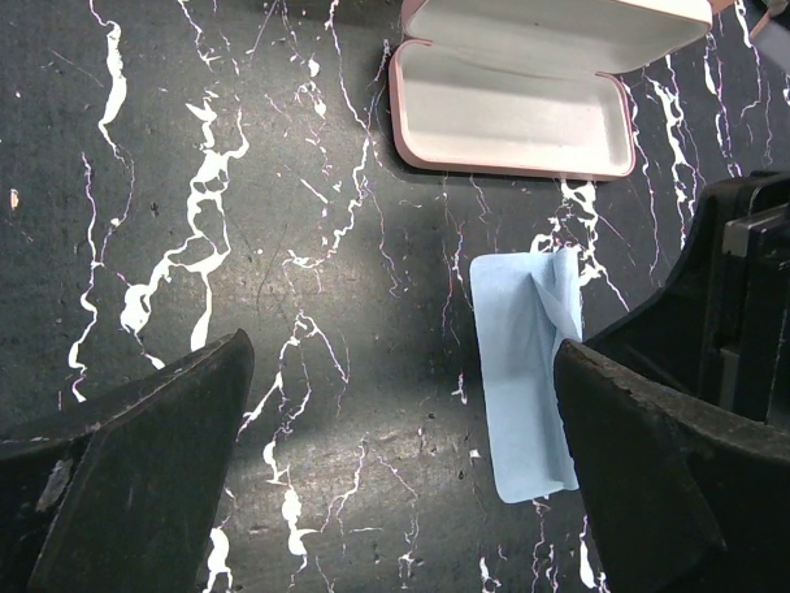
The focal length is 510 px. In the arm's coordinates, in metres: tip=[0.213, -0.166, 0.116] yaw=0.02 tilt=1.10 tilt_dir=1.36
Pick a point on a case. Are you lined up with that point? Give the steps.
Case: pixel (503, 86)
Where the gripper would land if lowered vertically: (314, 359)
Offset right in the image ~ 0.105 m
Offset up in the image ~ 0.164 m
Image right, in the arm's axes = (cos(yaw), sin(yaw)) = (cos(0.02), sin(0.02)) = (1.000, 0.020)
Image up, in the arm's axes = (-sin(yaw), cos(yaw)) = (-0.020, 1.000)
Move = offset right * image right + offset up * image up = 0.105 * (1.000, 0.020) + 0.164 * (-0.020, 1.000) = (0.102, 0.166) m
Goal = tip + move = (0.213, -0.166) + (0.102, 0.166) = (0.315, 0.000) m
Distance to move = sqrt(0.102**2 + 0.166**2) = 0.195 m
Lined up (within 0.02 m)? 0.195 >= 0.02, so no
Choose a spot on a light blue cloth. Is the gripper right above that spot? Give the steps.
Light blue cloth: pixel (526, 293)
Where the gripper would land if lowered vertically: (314, 359)
Offset right in the image ~ 0.122 m
Offset up in the image ~ 0.041 m
Image right, in the arm's axes = (cos(yaw), sin(yaw)) = (cos(0.02), sin(0.02)) = (1.000, 0.020)
Image up, in the arm's axes = (-sin(yaw), cos(yaw)) = (-0.020, 1.000)
Move = offset right * image right + offset up * image up = 0.122 * (1.000, 0.020) + 0.041 * (-0.020, 1.000) = (0.121, 0.043) m
Goal = tip + move = (0.213, -0.166) + (0.121, 0.043) = (0.334, -0.123) m
Distance to move = sqrt(0.121**2 + 0.043**2) = 0.128 m
Lined up (within 0.02 m)? 0.128 >= 0.02, so no
